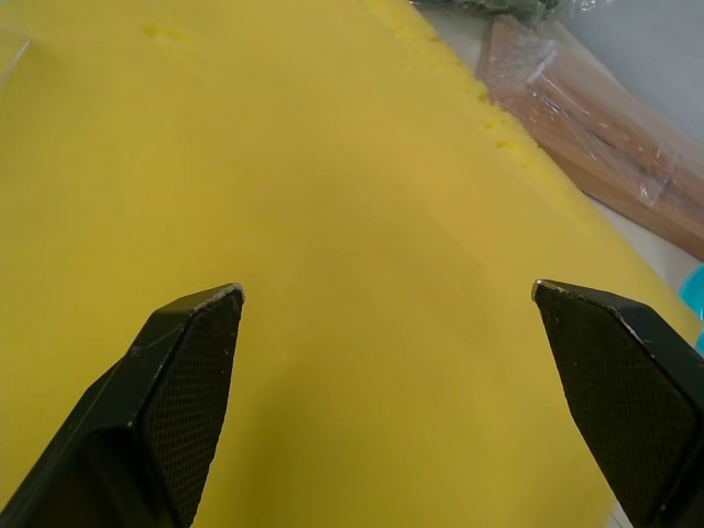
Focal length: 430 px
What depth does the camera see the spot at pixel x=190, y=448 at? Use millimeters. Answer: about 70 mm
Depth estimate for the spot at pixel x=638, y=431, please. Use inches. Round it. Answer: about 3 in
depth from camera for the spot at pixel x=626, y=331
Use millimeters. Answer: about 68 mm
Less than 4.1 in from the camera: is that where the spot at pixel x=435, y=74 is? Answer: nope
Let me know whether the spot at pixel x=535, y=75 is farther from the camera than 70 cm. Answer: nope
